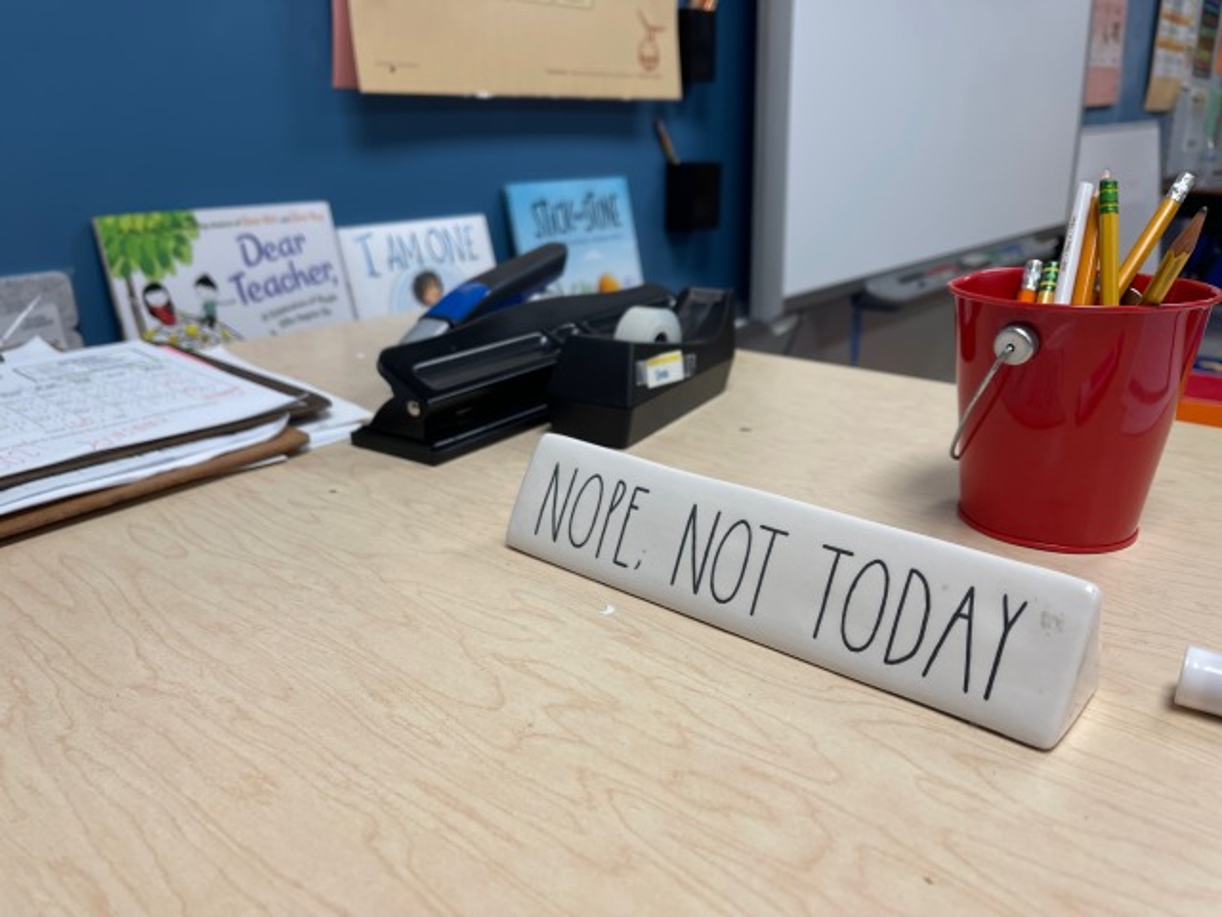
- What's the depth to the children's picture book at x=224, y=272? Round it. Reply in plain English.
- The children's picture book at x=224, y=272 sits 113 cm from the camera.
